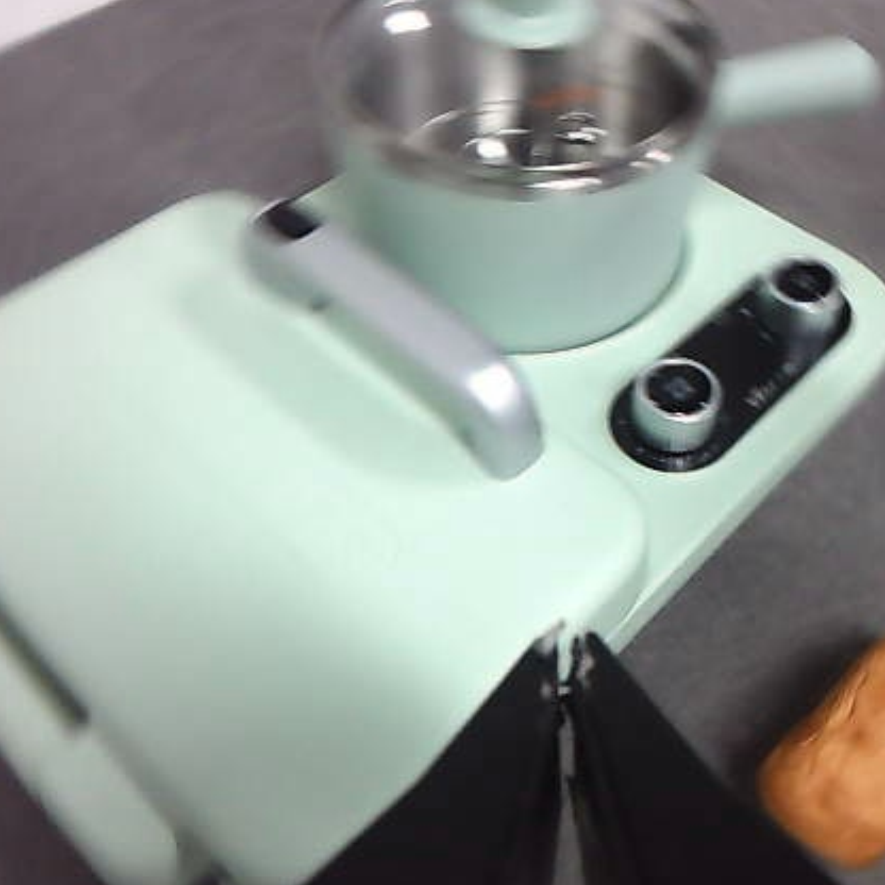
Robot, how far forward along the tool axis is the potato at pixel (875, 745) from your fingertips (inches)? 6.5 in
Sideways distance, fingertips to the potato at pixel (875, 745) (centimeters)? 10.3 cm to the right
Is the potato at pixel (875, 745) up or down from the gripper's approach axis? down
